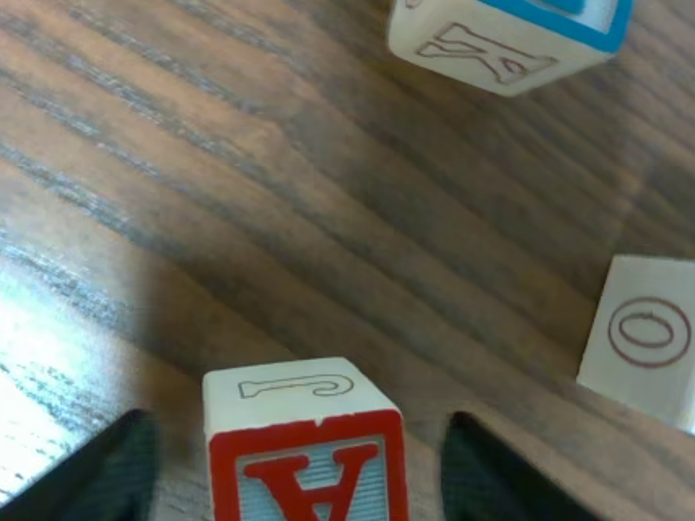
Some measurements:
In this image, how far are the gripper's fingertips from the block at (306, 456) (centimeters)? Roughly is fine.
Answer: approx. 2 cm
